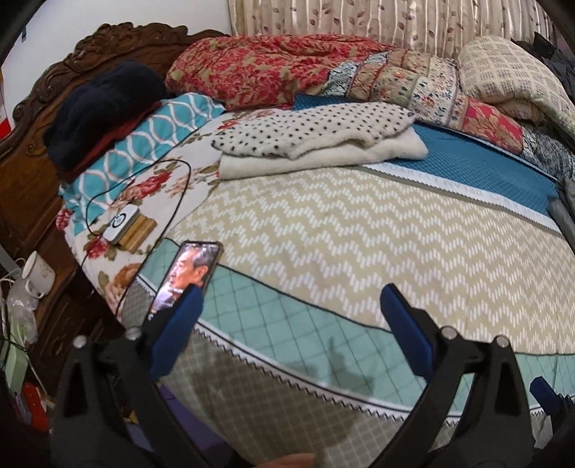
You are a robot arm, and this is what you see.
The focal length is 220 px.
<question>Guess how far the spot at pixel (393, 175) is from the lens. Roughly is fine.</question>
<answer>39 cm</answer>
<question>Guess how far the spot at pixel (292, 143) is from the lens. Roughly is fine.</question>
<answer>39 cm</answer>
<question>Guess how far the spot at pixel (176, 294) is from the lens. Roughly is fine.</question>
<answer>25 cm</answer>
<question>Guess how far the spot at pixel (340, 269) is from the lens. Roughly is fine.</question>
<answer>27 cm</answer>
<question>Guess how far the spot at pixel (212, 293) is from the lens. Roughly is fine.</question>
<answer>26 cm</answer>
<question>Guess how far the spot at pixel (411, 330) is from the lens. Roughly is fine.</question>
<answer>7 cm</answer>
